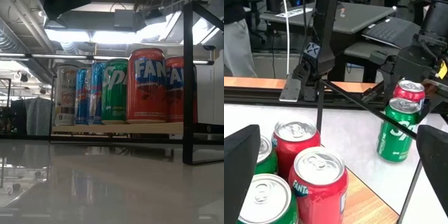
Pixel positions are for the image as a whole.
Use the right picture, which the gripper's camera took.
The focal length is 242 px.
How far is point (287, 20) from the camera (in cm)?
96.6
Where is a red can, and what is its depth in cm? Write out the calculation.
Position in the image: (410, 94)
Opposite edges: (394, 87), (425, 96)
Span in the image = √((425 - 394)² + (96 - 87)²) = 32 px
Real span ≈ 5.7 cm
Distance from the camera = focal length · real span / span in the image = 242 · 5.7 / 32 = 43.1 cm
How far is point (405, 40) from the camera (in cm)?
99.9
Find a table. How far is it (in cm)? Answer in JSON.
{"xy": [372, 176], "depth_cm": 45.5}
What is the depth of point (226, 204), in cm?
7.7
